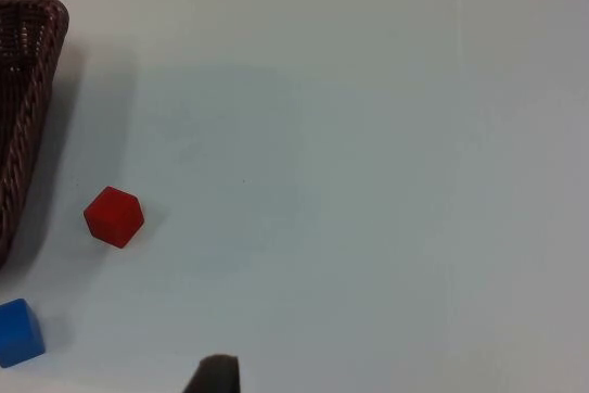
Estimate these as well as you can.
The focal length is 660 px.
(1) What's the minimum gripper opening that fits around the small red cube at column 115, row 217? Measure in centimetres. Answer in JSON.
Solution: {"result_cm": 3.9}
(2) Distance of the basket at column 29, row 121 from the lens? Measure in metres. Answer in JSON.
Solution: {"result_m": 0.489}
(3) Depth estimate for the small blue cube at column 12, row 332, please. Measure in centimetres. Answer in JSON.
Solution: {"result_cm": 41.6}
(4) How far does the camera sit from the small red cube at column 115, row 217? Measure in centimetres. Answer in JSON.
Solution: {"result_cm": 47.9}
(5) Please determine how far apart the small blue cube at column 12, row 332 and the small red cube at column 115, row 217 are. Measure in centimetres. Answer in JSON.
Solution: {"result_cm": 10.7}
